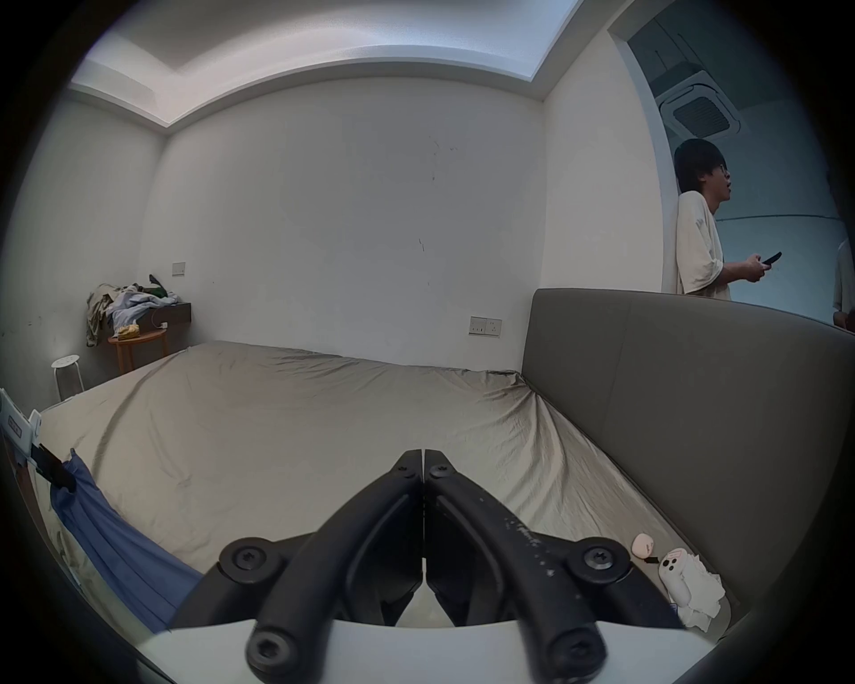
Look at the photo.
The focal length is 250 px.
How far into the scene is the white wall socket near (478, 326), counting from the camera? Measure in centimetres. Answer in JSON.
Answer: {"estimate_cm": 135.1}
